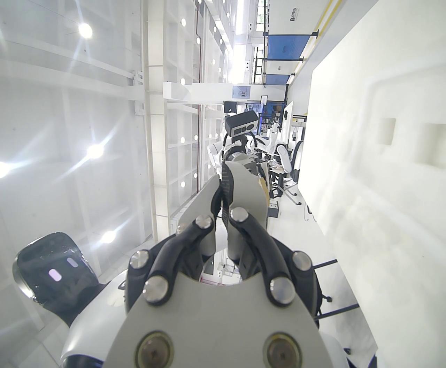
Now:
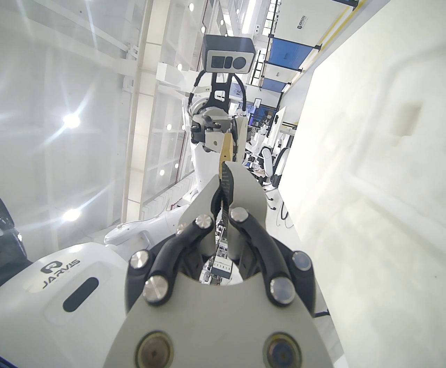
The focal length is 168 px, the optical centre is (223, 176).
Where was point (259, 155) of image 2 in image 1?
[275, 153]
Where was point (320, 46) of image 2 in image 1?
[317, 33]
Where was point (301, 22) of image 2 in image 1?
[293, 14]
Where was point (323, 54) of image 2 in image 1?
[322, 40]
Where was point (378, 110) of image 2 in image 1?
[365, 123]
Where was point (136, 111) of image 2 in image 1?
[150, 131]
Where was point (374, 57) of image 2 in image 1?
[361, 66]
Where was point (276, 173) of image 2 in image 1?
[295, 168]
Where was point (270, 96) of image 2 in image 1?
[276, 90]
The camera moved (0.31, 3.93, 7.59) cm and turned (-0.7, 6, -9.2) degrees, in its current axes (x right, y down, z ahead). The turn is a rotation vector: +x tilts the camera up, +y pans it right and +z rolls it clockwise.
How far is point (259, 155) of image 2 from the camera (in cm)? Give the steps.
Match in image 1: (275, 153)
Lens distortion: small
Corrected for the turn = (275, 153) rotated by (0.7, -6, 9.2) degrees = (259, 159)
Disparity in y = 159 - 155 = 4 px, too small to triangulate
Depth: about 279.9 cm
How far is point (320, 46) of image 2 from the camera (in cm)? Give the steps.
Match in image 1: (317, 33)
Lens distortion: too large to triangulate
Depth: about 316.2 cm
